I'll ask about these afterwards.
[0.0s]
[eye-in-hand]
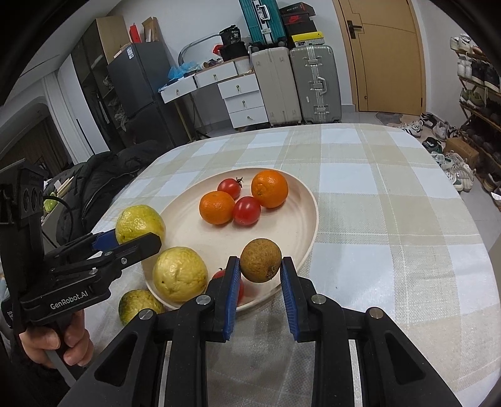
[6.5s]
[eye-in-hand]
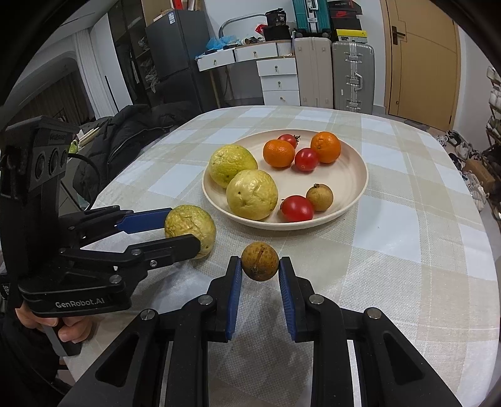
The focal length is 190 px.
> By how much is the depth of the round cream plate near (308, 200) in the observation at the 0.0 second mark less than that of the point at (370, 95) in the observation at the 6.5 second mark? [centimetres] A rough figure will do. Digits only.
99
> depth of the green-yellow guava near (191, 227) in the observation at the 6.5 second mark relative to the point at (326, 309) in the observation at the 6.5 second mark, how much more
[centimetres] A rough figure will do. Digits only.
7
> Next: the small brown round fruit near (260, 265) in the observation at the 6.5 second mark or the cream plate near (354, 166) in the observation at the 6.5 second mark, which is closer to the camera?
small brown round fruit
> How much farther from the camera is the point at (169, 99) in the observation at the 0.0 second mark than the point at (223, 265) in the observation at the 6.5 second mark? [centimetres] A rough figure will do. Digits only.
140
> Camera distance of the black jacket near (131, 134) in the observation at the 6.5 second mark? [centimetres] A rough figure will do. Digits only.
59
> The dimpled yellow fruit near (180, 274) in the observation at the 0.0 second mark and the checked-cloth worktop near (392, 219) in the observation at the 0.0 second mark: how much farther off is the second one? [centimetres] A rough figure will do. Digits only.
4
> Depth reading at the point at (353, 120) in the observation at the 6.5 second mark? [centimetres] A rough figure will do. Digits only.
36
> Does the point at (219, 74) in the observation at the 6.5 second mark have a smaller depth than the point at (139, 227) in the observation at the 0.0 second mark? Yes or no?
no
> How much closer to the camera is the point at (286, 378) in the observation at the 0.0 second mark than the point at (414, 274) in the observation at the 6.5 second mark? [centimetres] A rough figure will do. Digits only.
3
